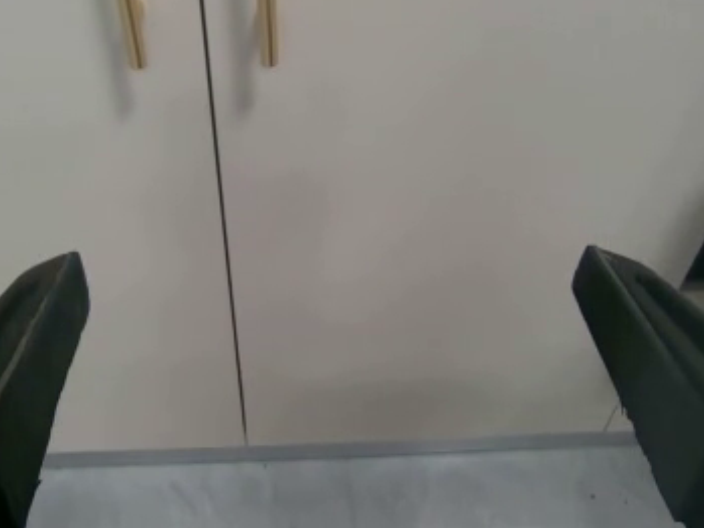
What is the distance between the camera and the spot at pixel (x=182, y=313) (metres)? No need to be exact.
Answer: 0.54m
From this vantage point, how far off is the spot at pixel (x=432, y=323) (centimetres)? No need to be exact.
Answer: 57cm
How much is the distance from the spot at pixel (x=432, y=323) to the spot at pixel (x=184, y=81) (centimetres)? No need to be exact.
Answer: 29cm
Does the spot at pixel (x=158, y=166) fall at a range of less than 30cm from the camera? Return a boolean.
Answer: false
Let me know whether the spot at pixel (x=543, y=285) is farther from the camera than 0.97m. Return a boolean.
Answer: false
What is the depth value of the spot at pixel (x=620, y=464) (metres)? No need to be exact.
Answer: 0.81m
